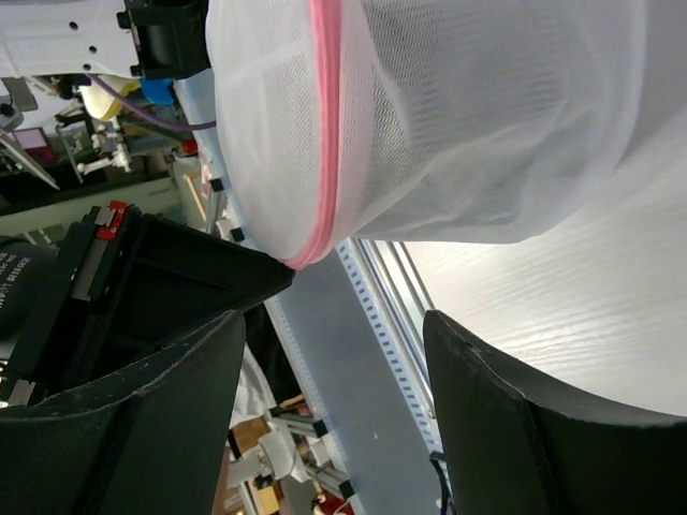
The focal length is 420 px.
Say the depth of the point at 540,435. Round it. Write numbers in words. Six centimetres
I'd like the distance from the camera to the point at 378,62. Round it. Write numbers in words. Twelve centimetres
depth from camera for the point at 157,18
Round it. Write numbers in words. Thirty-nine centimetres
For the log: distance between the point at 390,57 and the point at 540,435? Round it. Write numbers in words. Ten centimetres
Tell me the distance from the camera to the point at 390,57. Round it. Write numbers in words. Twelve centimetres
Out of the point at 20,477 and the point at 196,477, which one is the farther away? The point at 196,477
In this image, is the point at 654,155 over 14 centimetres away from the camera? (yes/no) Yes
